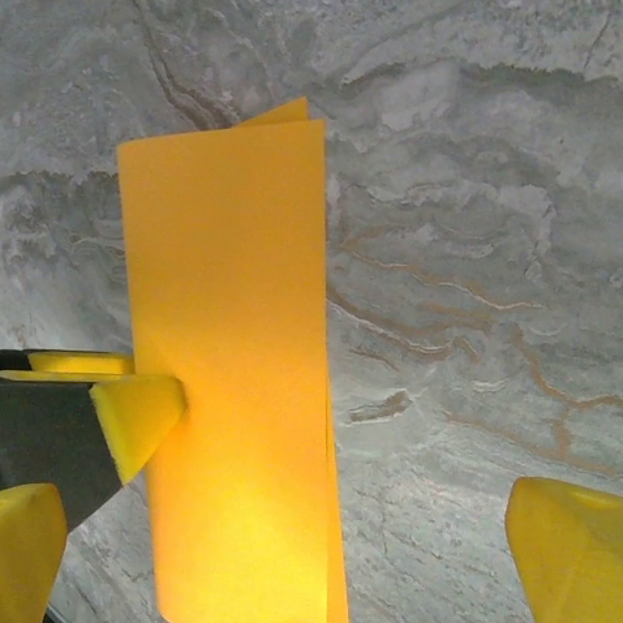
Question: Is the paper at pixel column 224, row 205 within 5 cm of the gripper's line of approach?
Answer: yep

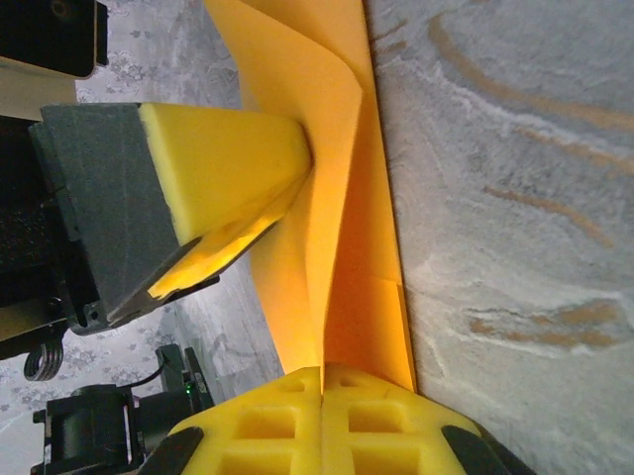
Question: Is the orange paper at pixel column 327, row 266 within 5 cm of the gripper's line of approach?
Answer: yep

